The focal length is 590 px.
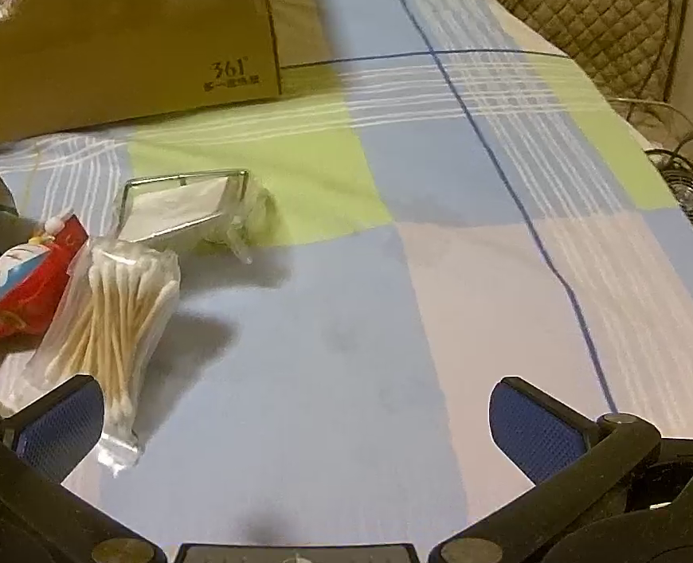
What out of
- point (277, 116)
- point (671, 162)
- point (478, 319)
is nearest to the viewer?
point (478, 319)

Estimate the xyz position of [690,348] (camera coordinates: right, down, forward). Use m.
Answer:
(0.166, 0.034, 0.252)

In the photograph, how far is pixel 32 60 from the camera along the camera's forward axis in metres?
0.32

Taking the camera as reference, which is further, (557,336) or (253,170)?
(253,170)

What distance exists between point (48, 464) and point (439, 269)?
0.22 metres

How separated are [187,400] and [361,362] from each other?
0.253 feet

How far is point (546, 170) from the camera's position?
0.34 meters

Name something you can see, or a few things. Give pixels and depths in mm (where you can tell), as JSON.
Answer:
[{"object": "open cardboard box", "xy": [60, 48], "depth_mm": 317}, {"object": "red toy", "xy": [36, 271], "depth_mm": 243}, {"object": "clear packet", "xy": [195, 203]}]

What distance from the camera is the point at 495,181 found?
12.97 inches

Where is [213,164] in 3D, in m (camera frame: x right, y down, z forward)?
(-0.079, -0.069, 0.342)

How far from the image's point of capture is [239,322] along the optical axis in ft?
0.90

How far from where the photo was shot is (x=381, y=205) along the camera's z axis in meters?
0.32

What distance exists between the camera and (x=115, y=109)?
1.194 feet

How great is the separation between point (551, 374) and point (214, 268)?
170 millimetres

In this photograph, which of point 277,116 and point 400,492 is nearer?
point 400,492

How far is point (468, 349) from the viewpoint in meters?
0.26

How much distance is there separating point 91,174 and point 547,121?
294mm

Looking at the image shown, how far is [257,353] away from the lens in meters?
0.26
